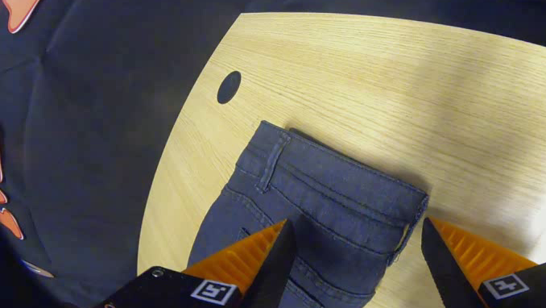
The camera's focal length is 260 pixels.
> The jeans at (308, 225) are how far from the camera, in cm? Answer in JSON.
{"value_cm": 18.4}
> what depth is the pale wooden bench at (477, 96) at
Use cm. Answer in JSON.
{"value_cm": 13.5}
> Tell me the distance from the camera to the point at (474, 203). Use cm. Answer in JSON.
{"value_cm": 12.5}
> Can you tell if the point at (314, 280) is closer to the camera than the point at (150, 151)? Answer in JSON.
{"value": true}
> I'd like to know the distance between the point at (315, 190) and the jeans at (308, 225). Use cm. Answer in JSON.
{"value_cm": 3.0}
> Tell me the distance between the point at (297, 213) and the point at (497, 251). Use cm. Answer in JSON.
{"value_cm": 13.9}
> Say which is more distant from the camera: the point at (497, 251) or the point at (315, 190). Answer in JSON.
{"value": "point at (315, 190)"}
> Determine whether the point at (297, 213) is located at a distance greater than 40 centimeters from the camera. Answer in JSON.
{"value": false}
